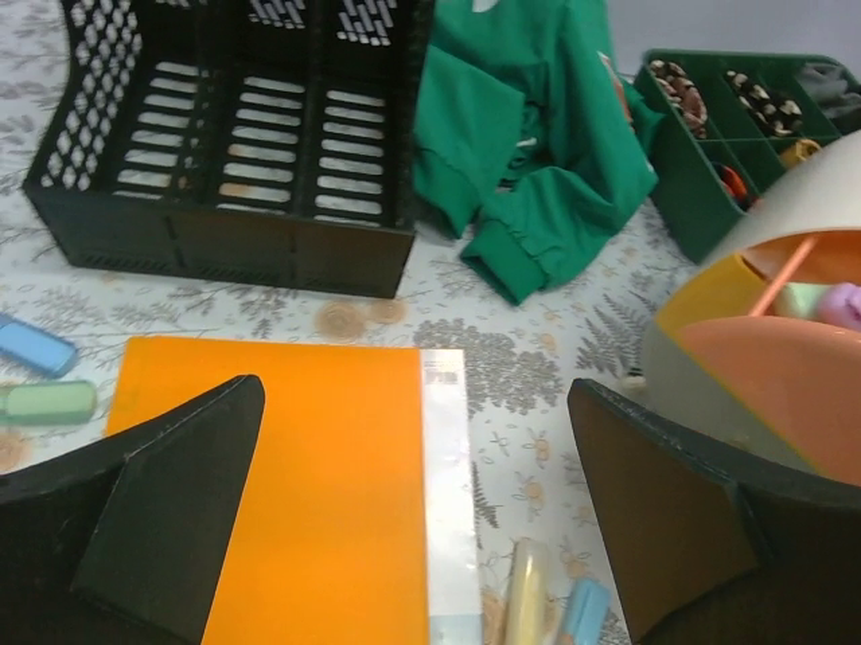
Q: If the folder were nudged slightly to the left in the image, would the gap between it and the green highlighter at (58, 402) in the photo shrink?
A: Yes.
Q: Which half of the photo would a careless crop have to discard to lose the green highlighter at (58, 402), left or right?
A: Left.
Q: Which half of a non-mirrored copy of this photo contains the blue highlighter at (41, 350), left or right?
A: Left.
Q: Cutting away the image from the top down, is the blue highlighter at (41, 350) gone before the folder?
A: Yes.
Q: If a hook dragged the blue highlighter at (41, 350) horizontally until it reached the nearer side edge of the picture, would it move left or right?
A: Left.
